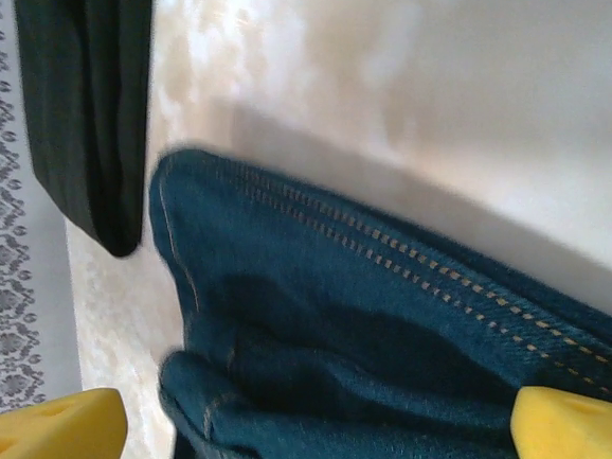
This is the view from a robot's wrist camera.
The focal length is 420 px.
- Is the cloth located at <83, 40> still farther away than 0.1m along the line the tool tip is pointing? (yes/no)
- yes
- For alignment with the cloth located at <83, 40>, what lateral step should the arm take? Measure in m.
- 0.153m left
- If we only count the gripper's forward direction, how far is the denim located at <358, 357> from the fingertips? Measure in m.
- 0.041m
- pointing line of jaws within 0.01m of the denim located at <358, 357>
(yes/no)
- no
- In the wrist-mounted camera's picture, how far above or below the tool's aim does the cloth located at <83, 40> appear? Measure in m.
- 0.079m up
